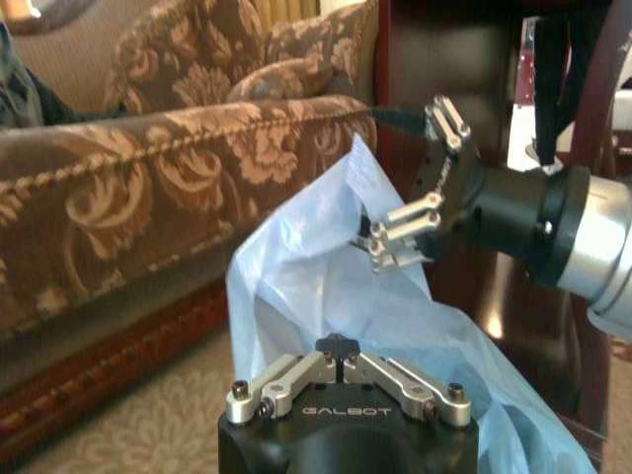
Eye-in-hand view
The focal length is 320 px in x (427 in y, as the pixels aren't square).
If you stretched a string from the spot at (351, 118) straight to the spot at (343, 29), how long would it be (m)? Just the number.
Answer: 0.381
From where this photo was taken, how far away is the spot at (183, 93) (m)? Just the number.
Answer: 1.218
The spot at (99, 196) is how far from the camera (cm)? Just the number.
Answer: 54.6
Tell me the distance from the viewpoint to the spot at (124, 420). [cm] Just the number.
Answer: 68.7
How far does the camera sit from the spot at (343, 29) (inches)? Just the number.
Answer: 50.2
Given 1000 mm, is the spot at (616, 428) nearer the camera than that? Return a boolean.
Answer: True
